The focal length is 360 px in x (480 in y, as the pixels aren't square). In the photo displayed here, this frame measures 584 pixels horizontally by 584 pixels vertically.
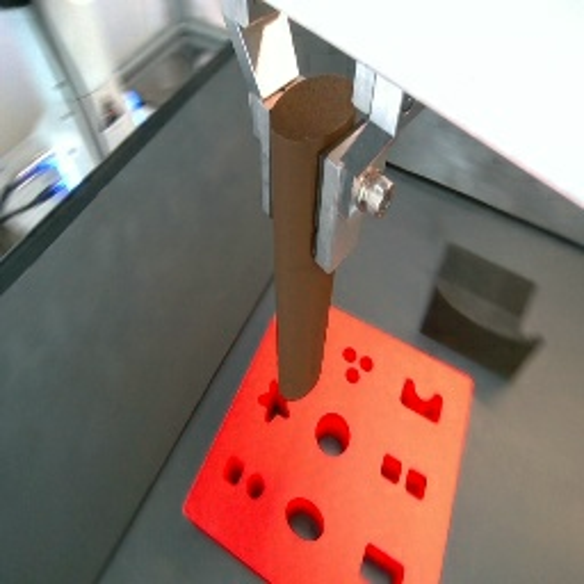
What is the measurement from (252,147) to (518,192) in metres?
0.42

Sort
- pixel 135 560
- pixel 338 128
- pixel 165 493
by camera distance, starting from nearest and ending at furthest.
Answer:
pixel 338 128
pixel 135 560
pixel 165 493

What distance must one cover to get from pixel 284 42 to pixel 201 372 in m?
0.36

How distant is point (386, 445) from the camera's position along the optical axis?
14.30 inches

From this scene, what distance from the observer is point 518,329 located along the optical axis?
18.51 inches

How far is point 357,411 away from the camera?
0.38 metres

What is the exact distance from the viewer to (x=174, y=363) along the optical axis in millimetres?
422

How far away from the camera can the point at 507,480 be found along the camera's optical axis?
39.1 cm

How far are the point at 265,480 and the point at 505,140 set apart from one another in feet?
1.08

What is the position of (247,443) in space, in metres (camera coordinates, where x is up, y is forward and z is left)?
(-0.116, 0.369, 0.039)

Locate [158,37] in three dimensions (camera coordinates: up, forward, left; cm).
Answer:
(51.0, 93.6, 33.5)

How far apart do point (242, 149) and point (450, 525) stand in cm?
43.1

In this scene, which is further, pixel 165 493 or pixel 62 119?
pixel 62 119

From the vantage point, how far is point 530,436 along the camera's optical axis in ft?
1.35

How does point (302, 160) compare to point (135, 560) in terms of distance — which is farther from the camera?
point (135, 560)

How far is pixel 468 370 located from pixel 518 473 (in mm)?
100

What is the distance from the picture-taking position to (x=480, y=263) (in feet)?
1.61

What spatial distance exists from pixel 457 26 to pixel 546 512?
445mm

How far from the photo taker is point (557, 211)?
53.9cm

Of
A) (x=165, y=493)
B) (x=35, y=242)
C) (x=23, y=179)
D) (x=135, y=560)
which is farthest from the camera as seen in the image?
(x=23, y=179)

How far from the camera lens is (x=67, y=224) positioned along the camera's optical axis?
359 mm

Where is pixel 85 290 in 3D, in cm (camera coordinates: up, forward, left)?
(0.3, 36.5, 20.5)

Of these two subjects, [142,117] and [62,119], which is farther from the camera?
[142,117]
